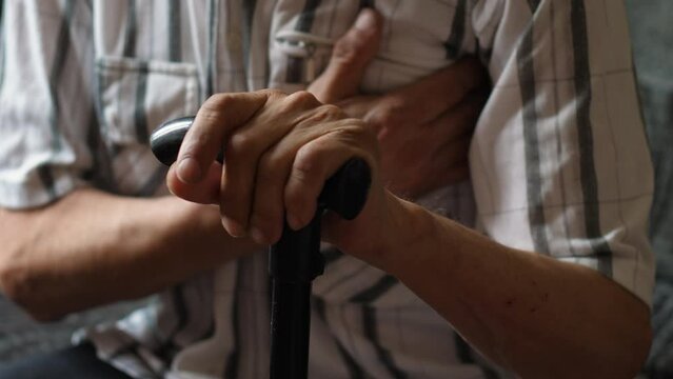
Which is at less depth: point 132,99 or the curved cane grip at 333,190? Closer: the curved cane grip at 333,190
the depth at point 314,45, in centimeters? Looks like 95.5cm.
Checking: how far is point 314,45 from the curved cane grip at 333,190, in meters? The distance is about 0.257m.
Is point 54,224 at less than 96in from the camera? yes
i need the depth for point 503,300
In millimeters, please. 863mm.
